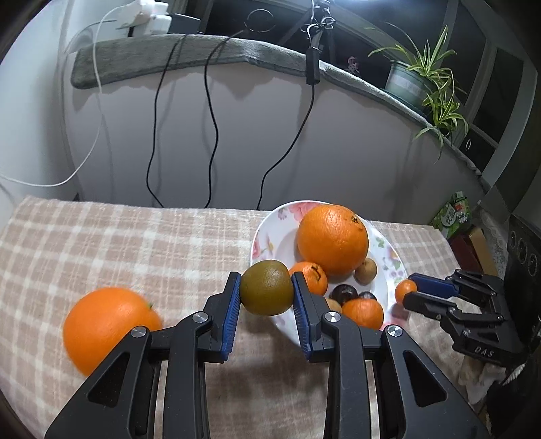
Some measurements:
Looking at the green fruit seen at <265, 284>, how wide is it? Probably around 28 mm.
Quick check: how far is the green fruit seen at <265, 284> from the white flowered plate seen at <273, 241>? Best guess: 91 mm.
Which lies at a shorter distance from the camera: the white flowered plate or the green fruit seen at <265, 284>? The green fruit is nearer.
